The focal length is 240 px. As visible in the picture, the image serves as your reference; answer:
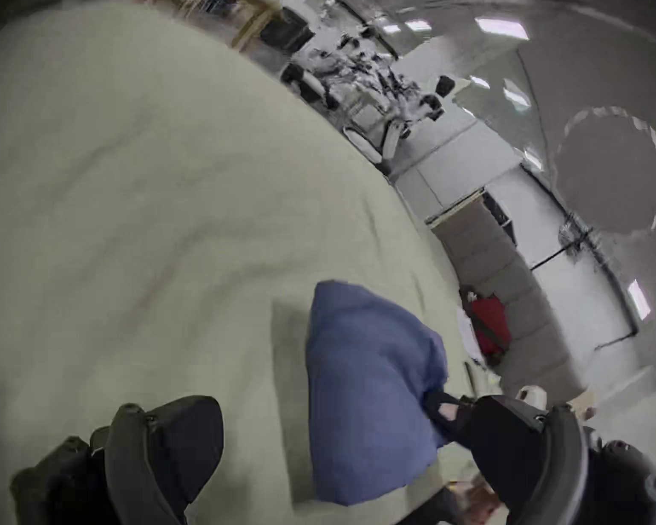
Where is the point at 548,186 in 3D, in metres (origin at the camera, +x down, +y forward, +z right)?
(-2.434, 4.892, 6.309)

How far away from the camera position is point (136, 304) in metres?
0.112

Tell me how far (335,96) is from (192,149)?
15.509 ft

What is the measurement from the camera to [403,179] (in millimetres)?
3260

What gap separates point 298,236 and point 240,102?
1.072 ft

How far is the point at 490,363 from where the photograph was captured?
0.757 metres

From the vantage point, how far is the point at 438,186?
2811 mm

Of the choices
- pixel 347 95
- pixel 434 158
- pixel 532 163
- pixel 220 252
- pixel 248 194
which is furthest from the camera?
pixel 532 163

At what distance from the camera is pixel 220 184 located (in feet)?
0.741

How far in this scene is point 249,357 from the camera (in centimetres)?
15.1

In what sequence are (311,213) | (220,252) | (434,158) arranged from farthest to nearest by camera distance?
(434,158) > (311,213) > (220,252)

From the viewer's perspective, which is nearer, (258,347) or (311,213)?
(258,347)

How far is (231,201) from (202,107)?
19.9 centimetres

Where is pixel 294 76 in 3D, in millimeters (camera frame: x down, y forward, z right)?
(-2598, 2747, -521)

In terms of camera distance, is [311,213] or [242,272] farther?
[311,213]

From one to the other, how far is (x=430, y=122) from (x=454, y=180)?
1.317m

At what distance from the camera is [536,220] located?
5077 mm

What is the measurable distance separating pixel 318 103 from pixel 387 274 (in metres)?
4.259

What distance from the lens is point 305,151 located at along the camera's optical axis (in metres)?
0.465

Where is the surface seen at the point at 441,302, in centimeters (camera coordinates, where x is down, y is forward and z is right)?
(11.1, 63.7, 32.7)

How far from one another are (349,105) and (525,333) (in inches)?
170.33

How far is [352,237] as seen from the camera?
15.56 inches

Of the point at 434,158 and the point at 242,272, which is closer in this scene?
the point at 242,272
